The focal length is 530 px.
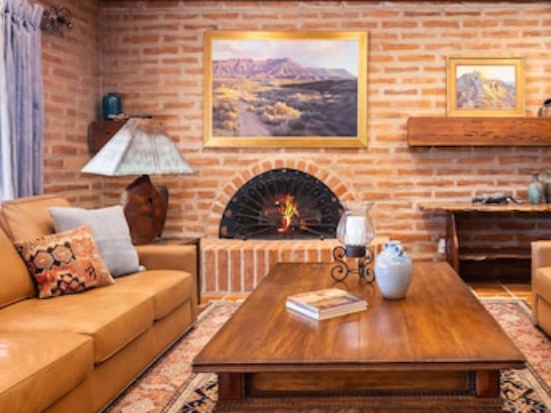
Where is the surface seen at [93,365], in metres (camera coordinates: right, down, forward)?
(-0.71, 0.63, 2.33)

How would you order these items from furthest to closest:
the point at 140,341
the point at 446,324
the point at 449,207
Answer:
the point at 449,207, the point at 140,341, the point at 446,324

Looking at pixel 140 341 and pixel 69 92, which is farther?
pixel 69 92

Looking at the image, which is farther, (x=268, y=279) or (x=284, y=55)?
(x=284, y=55)

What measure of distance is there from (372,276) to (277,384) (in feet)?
3.66

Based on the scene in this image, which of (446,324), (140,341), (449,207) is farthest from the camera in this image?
(449,207)

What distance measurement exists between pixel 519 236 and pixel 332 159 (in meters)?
1.84

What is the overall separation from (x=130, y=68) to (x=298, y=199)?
194cm

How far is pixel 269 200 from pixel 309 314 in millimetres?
2783

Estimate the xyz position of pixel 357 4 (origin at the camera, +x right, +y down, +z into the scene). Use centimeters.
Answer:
(75, -183, 460)

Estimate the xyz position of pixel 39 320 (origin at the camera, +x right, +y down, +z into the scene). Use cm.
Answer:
(-95, 46, 241)

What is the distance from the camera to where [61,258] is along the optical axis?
9.36 feet

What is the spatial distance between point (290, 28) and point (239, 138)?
1.10 meters

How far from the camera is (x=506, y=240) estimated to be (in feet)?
15.0

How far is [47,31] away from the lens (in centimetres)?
423

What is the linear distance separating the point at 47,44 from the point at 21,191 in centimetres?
120

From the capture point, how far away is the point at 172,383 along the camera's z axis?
2.77 m

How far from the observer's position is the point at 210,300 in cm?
427

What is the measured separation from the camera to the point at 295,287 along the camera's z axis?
8.64 feet

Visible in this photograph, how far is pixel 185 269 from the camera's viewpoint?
3.39 metres

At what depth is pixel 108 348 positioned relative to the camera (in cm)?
239

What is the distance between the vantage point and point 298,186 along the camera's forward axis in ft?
15.8
